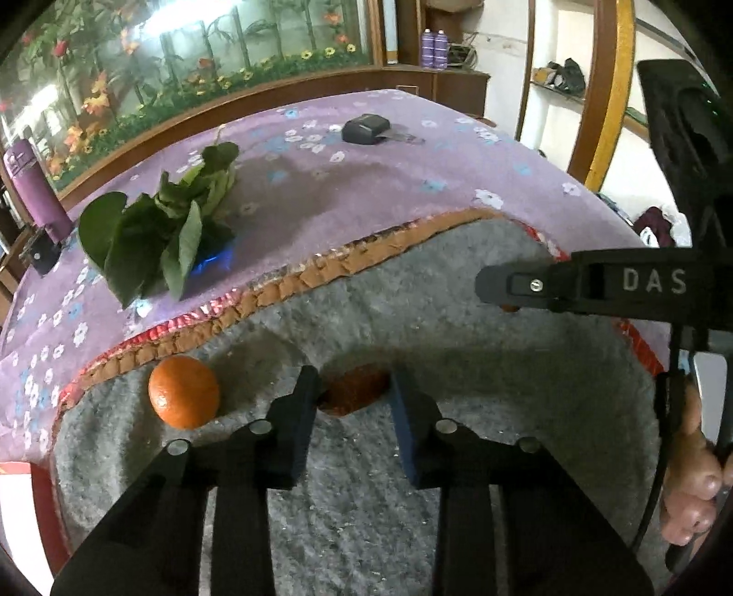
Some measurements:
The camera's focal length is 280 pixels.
At which pixel can you see a black car key, and how far away, in cm? Answer "absent" if you can't see it. -> (366, 129), 28.3 cm
What depth does the camera see the red date at? Answer "absent" if you can't see it. -> 11.1 cm
What distance is the orange from the camera at? Answer "absent" if you can't see it. -> 9.9 cm
how far away is the grey mat at (458, 348) from the camera in this shot
Answer "absent" if you can't see it. -> 13.3 cm
